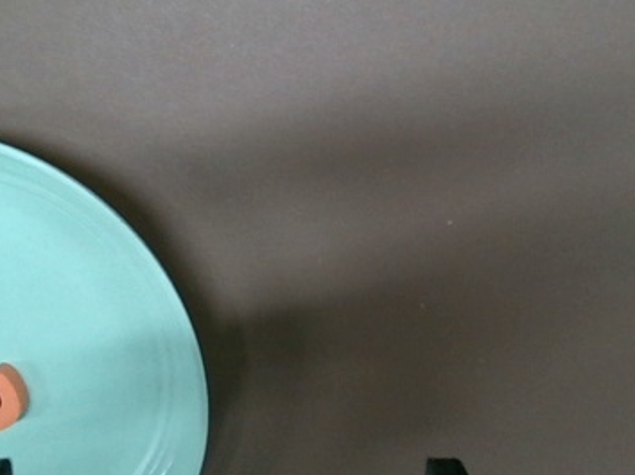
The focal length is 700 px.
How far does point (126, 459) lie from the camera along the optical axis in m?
0.273

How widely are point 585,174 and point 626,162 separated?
1.5cm

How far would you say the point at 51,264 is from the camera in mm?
255

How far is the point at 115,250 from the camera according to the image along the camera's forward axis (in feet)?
0.806

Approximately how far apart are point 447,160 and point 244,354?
4.18 inches

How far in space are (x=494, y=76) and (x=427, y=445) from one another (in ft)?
0.474

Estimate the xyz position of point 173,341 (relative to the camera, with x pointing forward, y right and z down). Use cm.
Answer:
(25.1, -5.3, 3.8)

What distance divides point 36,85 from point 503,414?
21.7 centimetres

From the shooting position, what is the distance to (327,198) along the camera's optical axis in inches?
10.07

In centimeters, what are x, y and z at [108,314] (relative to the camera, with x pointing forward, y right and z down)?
(26.0, -7.9, 2.9)

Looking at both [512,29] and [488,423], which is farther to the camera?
[488,423]

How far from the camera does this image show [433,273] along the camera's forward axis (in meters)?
0.264

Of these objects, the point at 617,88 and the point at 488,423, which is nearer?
the point at 617,88

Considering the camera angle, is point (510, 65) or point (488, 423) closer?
point (510, 65)

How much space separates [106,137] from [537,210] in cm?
15.9

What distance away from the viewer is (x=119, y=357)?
0.264 m

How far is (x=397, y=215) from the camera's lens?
0.846 ft

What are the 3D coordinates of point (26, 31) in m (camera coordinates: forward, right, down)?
(0.239, -0.105, -0.074)

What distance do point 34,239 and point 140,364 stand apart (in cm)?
6.2

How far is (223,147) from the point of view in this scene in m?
0.250

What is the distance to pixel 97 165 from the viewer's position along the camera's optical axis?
0.251 metres
